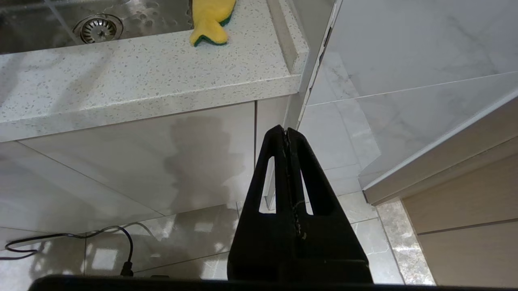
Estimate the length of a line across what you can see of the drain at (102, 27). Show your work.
True size: about 11.1 cm
Edge pixels: (74, 32), (122, 24)
Apparent size = sqrt((122 - 74)^2 + (32 - 24)^2) = 49 px
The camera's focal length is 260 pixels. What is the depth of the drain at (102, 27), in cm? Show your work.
Distance = focal length * true size / apparent size = 260 * 11.1 / 49 = 58.9 cm
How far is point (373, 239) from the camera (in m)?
0.98
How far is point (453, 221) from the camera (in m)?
0.78
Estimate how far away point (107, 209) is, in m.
0.77
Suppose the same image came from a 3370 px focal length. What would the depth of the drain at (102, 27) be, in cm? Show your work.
Distance = focal length * true size / apparent size = 3370 * 11.1 / 49 = 763.4 cm
